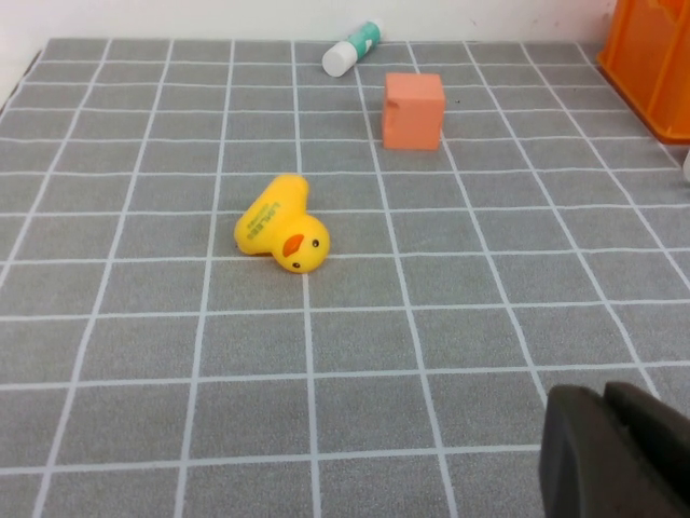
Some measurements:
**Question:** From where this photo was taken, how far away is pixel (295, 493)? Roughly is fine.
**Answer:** Around 24 cm

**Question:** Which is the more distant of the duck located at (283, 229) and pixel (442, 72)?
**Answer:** Pixel (442, 72)

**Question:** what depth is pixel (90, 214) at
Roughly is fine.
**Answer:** Around 37 cm

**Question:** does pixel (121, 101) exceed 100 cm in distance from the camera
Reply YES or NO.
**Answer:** NO

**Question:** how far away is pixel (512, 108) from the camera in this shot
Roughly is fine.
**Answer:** Around 48 cm

